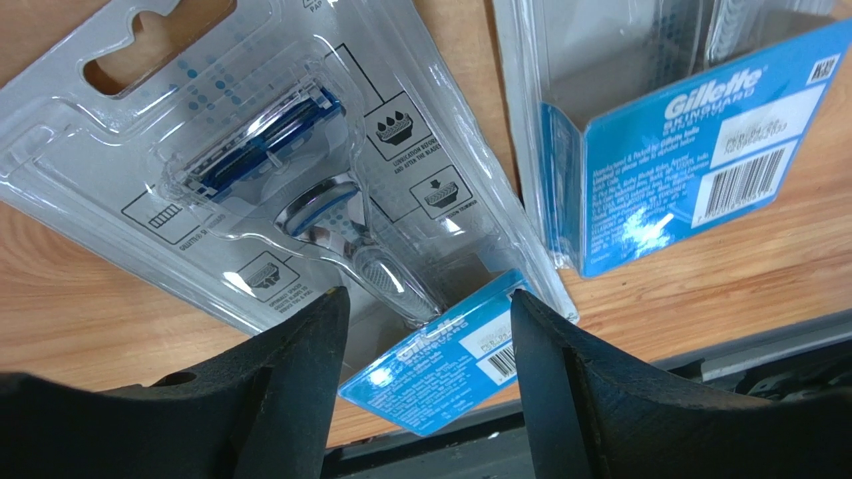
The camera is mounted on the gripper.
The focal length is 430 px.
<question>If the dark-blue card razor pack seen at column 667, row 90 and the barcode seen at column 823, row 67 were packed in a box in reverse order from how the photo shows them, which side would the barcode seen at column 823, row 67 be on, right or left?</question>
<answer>left</answer>
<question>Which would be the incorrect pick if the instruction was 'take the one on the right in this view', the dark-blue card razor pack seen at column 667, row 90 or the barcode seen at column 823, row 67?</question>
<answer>the dark-blue card razor pack</answer>
